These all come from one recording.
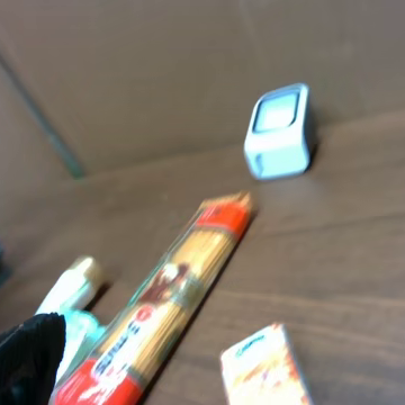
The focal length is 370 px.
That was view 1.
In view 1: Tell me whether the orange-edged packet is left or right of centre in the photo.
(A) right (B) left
(B)
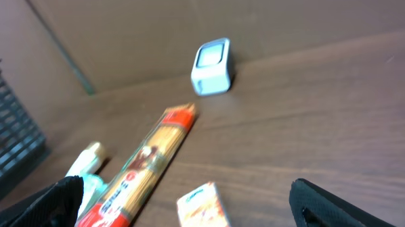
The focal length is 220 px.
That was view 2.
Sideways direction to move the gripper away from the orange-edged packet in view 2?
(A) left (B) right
(B)
